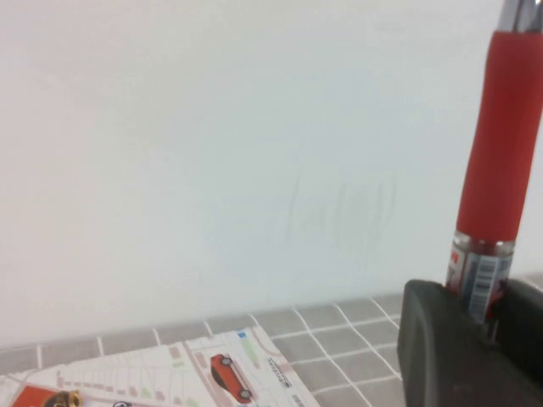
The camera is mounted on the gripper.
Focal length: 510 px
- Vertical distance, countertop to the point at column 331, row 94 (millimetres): 226
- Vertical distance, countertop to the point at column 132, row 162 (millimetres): 167
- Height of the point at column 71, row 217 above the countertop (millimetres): 121
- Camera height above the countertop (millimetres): 307
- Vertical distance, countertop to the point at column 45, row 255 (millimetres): 87
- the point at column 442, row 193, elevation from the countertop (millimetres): 122
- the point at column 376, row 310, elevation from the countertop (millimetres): 0
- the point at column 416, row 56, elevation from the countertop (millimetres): 262
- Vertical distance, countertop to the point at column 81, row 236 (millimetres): 103
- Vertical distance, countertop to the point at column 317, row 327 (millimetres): 0
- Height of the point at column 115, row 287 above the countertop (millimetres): 49
